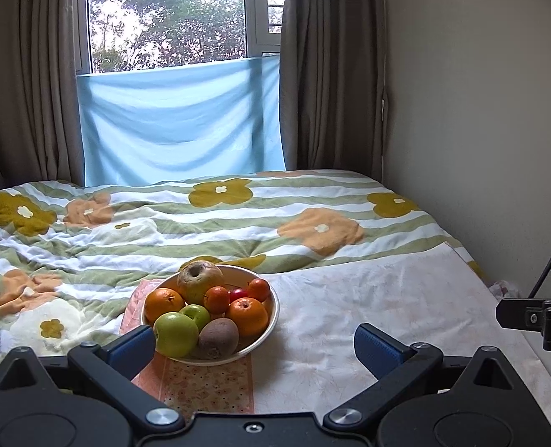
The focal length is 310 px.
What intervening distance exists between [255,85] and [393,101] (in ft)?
2.400

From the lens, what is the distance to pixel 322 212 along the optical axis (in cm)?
114.2

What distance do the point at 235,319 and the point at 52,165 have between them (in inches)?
59.90

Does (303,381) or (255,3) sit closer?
(303,381)

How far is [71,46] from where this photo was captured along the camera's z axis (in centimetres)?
111.7

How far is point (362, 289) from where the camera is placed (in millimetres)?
501

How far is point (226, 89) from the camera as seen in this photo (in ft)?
5.091

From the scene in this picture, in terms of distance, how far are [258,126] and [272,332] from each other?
145.4cm

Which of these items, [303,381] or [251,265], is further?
[251,265]

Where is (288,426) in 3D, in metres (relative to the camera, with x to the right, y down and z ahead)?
(0.003, 0.044, 0.057)

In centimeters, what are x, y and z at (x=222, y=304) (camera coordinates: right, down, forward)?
(-7.0, 10.6, 39.7)

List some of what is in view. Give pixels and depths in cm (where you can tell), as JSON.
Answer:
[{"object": "window", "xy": [169, 18]}, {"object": "fruit bowl", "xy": [272, 322], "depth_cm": 39.2}, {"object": "small red fruit", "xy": [238, 295], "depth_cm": 44.7}, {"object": "bed", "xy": [219, 226], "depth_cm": 106.1}]

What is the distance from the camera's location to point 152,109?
1491 millimetres

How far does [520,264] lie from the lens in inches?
31.97

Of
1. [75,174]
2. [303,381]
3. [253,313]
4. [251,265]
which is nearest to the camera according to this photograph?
[303,381]

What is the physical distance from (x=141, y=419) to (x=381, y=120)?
1708 mm

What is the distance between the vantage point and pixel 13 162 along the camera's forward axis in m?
1.187

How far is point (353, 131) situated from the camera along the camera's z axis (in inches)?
63.94
